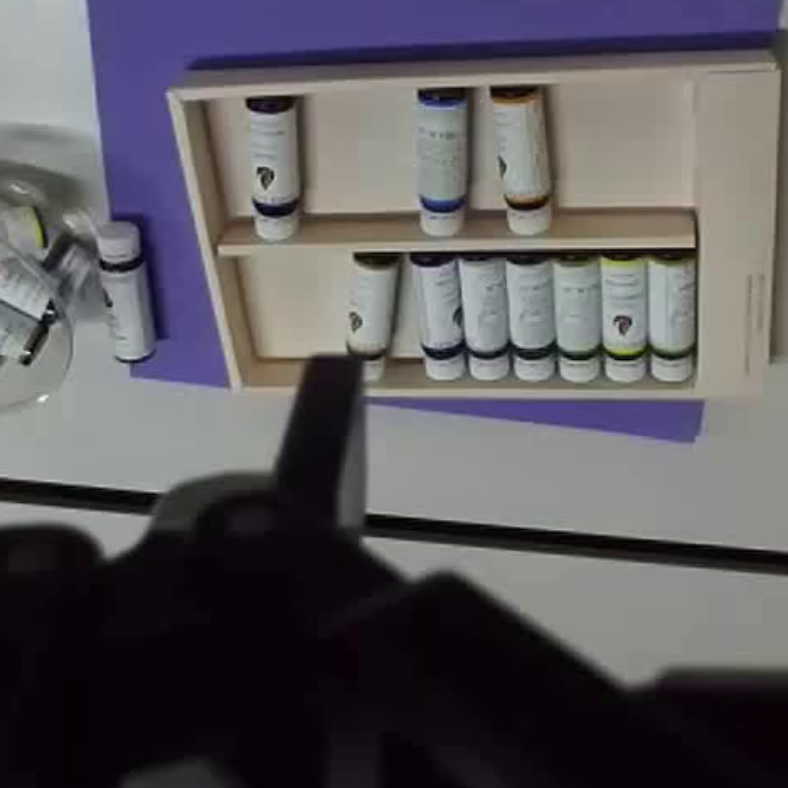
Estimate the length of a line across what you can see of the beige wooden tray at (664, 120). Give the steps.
Physical span ≈ 28.6 cm
Edge pixels: (201, 240), (774, 223)
Apparent span = √((774 - 201)² + (240 - 223)²) = 573 px
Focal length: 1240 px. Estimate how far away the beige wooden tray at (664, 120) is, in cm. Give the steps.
Distance from the camera = focal length × physical span / apparent span = 1240 × 28.6 / 573 = 61.9 cm
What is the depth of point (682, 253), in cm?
61.8
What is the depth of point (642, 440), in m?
0.71
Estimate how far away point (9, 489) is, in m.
0.77
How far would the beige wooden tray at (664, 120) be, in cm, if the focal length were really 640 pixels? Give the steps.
Distance from the camera = focal length × physical span / apparent span = 640 × 28.6 / 573 = 31.9 cm
